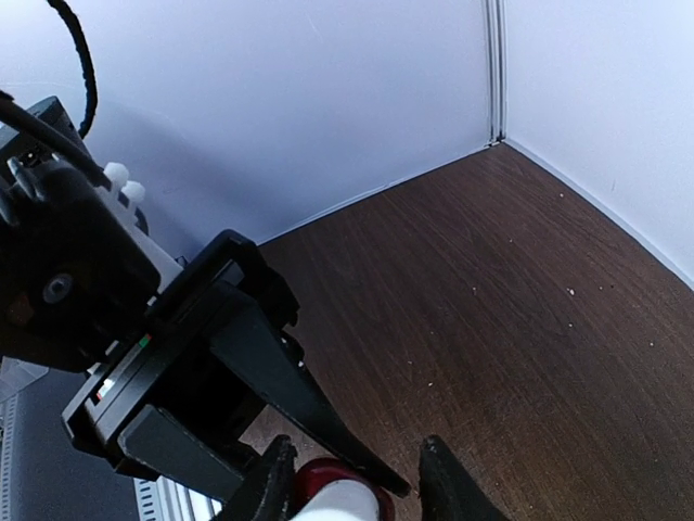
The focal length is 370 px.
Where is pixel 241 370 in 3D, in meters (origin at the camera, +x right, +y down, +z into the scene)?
(-0.033, 0.033, 0.102)

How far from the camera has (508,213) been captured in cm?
57.5

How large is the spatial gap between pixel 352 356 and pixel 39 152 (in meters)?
0.41

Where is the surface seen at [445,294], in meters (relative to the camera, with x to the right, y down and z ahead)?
(0.128, 0.050, 0.496)

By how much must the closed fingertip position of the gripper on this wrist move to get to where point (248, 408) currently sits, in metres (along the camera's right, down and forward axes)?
(-0.044, 0.008, 0.048)

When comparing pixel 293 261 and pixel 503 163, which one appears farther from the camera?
pixel 503 163

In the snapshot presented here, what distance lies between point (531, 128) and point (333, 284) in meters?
0.51

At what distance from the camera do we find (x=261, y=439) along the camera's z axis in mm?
403

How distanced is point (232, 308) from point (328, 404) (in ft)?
0.14

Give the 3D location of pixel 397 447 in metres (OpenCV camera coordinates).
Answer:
(0.050, 0.209, 0.368)

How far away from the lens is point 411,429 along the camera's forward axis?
38.0 cm

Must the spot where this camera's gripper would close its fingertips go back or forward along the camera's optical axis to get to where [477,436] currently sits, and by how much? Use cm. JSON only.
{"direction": "forward", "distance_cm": 26.4}

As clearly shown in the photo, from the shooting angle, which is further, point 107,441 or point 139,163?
point 139,163

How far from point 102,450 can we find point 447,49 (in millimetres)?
731

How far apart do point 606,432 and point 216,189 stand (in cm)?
67.5

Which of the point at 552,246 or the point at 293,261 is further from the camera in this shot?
the point at 293,261

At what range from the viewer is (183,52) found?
0.44 m

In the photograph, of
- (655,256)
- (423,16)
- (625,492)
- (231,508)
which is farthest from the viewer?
(423,16)

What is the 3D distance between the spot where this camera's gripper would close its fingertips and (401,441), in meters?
0.32

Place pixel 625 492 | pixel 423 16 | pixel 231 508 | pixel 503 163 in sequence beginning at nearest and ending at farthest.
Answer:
pixel 231 508, pixel 625 492, pixel 423 16, pixel 503 163

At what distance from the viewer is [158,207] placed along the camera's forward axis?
0.58 m

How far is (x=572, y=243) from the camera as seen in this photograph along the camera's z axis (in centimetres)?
50.4

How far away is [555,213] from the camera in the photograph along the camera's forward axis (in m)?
0.55

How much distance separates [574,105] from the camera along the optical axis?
0.53m

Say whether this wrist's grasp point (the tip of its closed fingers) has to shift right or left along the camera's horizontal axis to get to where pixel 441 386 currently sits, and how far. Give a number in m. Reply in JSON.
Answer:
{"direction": "right", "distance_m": 0.104}

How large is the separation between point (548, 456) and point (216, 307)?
384 mm

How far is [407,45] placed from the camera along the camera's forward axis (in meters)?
0.57
